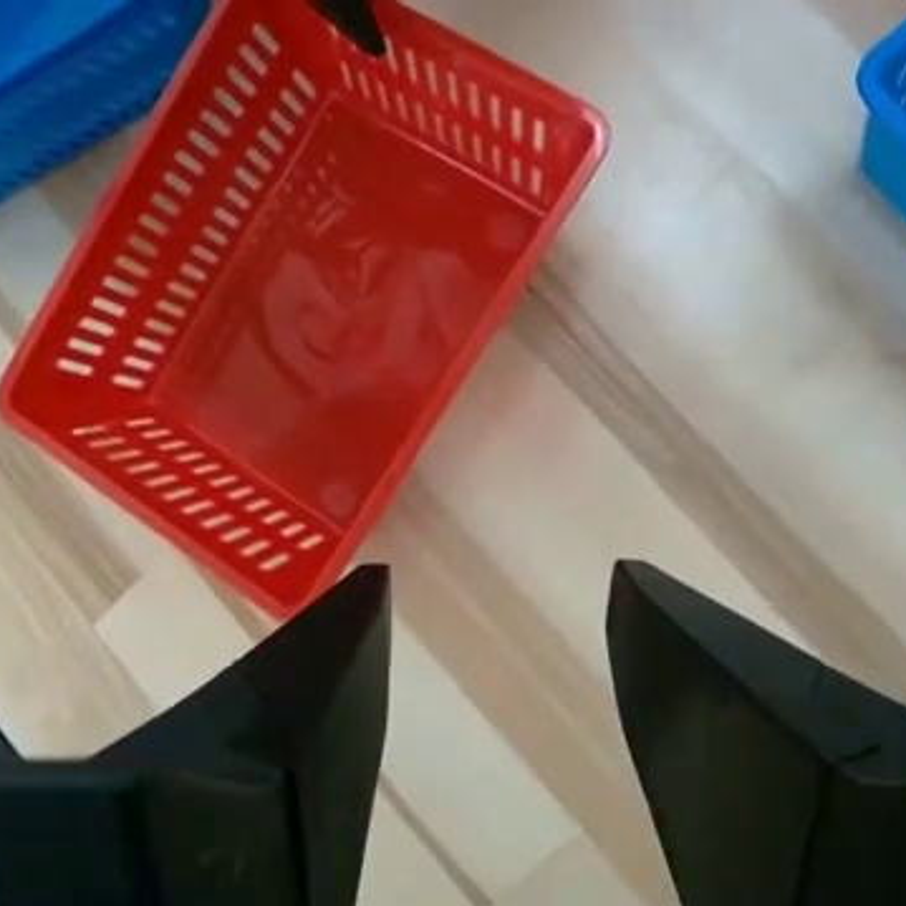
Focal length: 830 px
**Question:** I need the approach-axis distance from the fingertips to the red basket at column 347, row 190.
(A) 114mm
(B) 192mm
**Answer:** (B) 192mm

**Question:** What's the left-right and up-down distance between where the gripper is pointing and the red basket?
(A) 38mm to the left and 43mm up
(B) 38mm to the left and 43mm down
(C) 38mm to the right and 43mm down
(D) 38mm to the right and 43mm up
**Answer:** (A) 38mm to the left and 43mm up

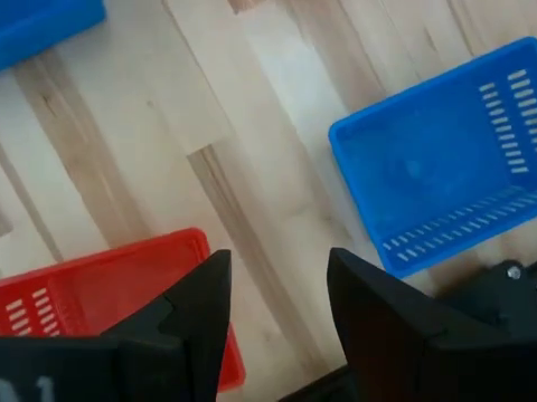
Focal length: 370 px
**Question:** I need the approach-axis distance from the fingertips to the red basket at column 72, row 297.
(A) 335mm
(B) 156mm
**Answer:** (B) 156mm

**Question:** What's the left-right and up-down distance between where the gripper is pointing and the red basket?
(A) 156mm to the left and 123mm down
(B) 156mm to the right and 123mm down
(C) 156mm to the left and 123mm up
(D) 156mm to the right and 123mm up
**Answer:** (A) 156mm to the left and 123mm down

